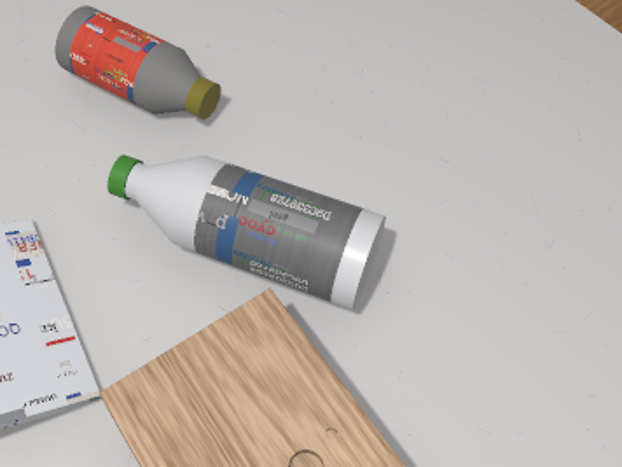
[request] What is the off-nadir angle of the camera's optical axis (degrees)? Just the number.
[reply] 31
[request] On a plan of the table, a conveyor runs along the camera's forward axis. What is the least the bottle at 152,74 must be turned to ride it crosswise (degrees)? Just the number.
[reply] 30
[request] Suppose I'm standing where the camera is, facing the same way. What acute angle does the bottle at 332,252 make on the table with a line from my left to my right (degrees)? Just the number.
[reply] 21
